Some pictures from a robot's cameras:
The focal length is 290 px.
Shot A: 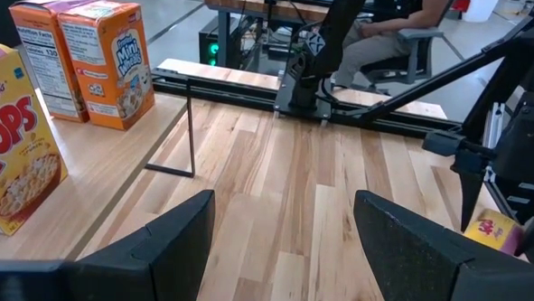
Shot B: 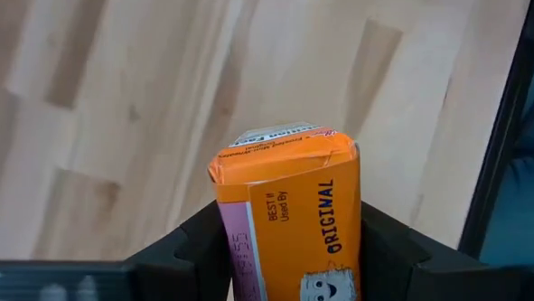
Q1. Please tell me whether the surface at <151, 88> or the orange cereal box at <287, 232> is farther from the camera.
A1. The surface at <151, 88>

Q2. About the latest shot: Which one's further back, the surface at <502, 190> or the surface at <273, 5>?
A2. The surface at <502, 190>

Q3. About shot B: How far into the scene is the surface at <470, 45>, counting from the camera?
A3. 24.2cm

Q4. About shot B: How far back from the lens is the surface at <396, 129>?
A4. 23.5cm

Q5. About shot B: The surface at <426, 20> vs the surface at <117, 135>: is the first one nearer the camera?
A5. No

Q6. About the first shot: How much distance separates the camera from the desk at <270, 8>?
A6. 155.3cm

